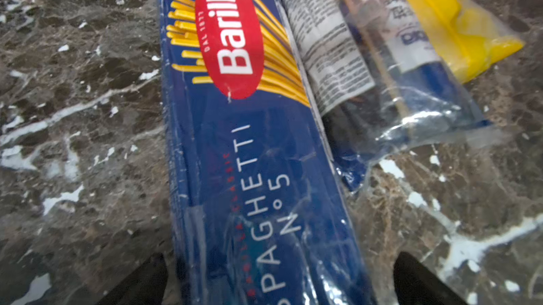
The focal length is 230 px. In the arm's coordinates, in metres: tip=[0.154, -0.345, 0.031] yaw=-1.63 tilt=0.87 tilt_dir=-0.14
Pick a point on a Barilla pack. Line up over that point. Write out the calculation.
Barilla pack: pixel (271, 273)
Spot straight below the gripper: (276, 267)
Error right in the picture ≈ -0.003 m
Error up in the picture ≈ 0.000 m
Picture right, in the arm's axes = (cos(yaw), sin(yaw)) = (cos(-1.63), sin(-1.63)) = (-0.059, -0.998)
Picture up, in the arm's axes = (-sin(yaw), cos(yaw)) = (0.998, -0.059)
Move = error right × picture right + error up × picture up = -0.003 × (-0.059, -0.998) + 0.000 × (0.998, -0.059) = (0.000, 0.003) m
Goal = tip + move = (0.154, -0.345) + (0.000, 0.003) = (0.154, -0.342) m
Length of the move = √(0.000² + 0.003²) = 0.003 m
Lined up already (within 0.02 m)? 0.003 < 0.02, so yes
